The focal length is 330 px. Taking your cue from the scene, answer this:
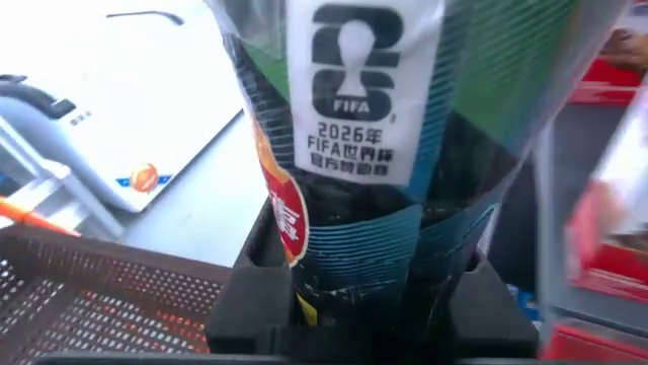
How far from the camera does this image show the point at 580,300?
0.200 m

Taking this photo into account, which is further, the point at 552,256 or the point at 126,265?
the point at 126,265

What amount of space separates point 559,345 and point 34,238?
540 millimetres

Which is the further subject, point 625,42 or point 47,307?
point 47,307

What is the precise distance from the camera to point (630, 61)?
0.978 feet

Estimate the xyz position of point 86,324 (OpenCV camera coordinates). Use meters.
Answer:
(-0.283, 0.164, 0.390)

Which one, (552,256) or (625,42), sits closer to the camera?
(552,256)

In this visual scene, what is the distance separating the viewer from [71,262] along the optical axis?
398mm

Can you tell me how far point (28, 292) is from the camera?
0.436 metres

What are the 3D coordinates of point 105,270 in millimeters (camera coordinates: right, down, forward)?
(-253, 97, 381)

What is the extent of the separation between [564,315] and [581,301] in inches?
0.56

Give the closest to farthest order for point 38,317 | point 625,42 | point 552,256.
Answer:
1. point 552,256
2. point 625,42
3. point 38,317

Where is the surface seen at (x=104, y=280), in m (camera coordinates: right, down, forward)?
(-0.264, 0.112, 0.394)

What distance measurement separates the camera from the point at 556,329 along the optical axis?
0.646ft

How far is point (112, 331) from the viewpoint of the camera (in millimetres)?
380

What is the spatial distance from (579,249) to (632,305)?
0.124 feet

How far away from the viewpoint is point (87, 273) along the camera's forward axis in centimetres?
40.0

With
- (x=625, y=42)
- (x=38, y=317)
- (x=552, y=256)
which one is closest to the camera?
(x=552, y=256)

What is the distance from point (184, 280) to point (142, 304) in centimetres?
10.4

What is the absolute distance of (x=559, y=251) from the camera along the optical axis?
226 millimetres

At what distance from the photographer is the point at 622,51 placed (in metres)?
0.296

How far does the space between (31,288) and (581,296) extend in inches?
23.80

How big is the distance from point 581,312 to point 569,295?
11 mm
